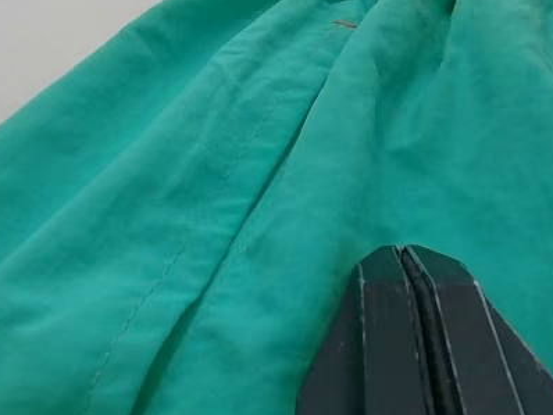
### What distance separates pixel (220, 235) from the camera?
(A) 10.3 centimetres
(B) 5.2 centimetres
A

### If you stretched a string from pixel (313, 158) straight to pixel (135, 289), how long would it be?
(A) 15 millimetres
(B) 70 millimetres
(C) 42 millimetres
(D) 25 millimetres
C

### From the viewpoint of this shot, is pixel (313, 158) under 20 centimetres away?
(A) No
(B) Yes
B

